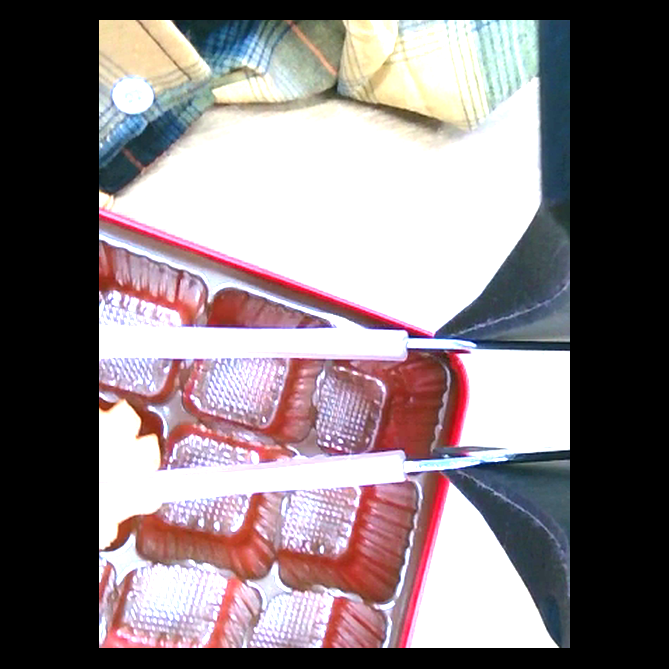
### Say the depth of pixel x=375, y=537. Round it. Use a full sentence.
The distance from the camera to pixel x=375, y=537 comes out to 20cm.

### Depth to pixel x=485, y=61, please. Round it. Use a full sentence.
The z-distance from the camera to pixel x=485, y=61 is 23cm.

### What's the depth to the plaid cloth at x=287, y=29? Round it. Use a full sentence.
Looking through the camera, the plaid cloth at x=287, y=29 is about 23cm away.

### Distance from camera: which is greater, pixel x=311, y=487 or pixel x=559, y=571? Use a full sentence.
Between pixel x=311, y=487 and pixel x=559, y=571, the object deeper in the scene is pixel x=311, y=487.

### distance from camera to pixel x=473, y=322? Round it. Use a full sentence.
Pixel x=473, y=322 has a depth from the camera of 11cm.

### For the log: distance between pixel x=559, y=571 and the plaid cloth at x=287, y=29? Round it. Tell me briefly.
Straight-line distance, pixel x=559, y=571 to the plaid cloth at x=287, y=29: 22cm.

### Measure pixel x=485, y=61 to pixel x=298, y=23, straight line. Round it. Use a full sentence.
The straight-line distance between pixel x=485, y=61 and pixel x=298, y=23 is 8cm.

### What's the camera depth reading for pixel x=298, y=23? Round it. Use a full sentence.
Along the camera's viewing axis, pixel x=298, y=23 is 22cm out.

